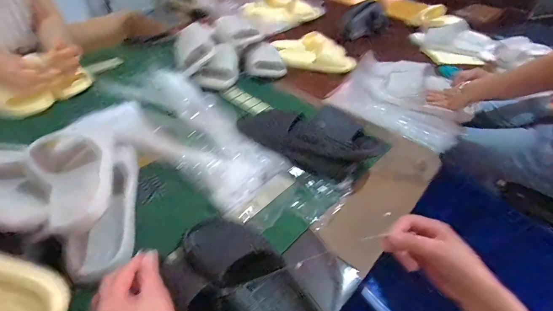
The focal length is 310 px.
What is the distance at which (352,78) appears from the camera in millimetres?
946

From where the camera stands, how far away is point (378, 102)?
870mm

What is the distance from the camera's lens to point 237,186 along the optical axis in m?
0.56

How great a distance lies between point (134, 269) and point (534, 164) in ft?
2.91

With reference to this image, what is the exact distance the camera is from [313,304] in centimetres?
42.0

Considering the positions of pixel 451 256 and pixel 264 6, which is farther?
pixel 264 6

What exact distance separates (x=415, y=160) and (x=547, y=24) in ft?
7.67

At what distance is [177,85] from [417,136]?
0.60m

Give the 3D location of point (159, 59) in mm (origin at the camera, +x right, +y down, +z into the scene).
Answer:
(-361, -297, 957)

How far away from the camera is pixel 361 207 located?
665 mm

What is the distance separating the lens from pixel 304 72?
1.05 m

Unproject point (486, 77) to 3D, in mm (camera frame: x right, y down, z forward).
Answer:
(638, -236, 943)

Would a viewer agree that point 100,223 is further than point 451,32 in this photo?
No

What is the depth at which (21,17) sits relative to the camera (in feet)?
2.95

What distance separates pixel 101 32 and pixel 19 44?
517mm

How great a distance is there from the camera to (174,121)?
27.36 inches

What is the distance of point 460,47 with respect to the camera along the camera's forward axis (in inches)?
46.20

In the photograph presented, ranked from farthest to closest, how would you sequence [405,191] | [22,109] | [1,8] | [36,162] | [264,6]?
[264,6] → [1,8] → [22,109] → [405,191] → [36,162]

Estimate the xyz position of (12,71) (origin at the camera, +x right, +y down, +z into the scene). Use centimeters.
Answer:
(-60.4, -19.4, 71.1)

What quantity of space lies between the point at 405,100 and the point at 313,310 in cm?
65.1

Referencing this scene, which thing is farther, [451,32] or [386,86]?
[451,32]

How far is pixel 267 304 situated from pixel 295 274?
63mm

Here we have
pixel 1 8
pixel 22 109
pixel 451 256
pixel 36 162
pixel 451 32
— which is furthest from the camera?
pixel 451 32
